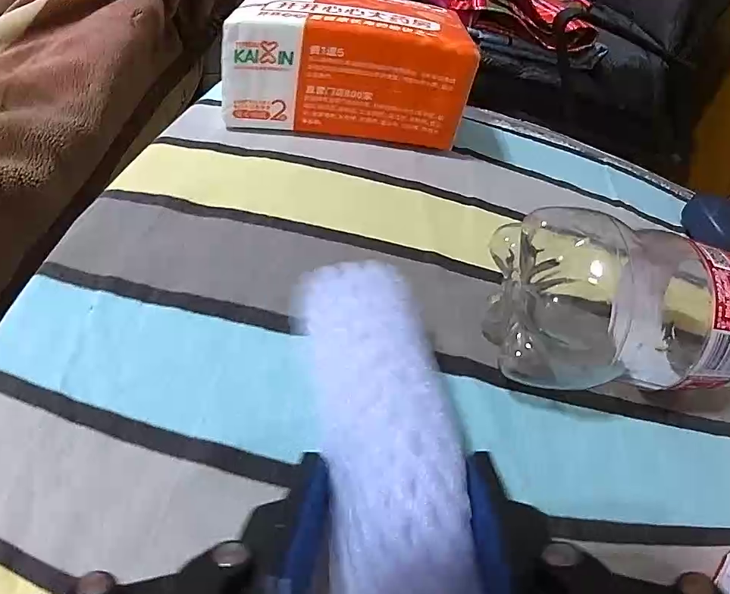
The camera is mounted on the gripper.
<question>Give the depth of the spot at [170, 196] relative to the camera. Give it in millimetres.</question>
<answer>195 millimetres</answer>
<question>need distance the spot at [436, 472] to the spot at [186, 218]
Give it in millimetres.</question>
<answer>144 millimetres</answer>
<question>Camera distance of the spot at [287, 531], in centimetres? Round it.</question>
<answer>8 centimetres</answer>
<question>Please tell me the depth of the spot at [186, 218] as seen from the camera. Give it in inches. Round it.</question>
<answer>7 inches</answer>
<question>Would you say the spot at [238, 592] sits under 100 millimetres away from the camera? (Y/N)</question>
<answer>Y</answer>
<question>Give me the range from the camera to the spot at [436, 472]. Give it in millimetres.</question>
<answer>107 millimetres</answer>
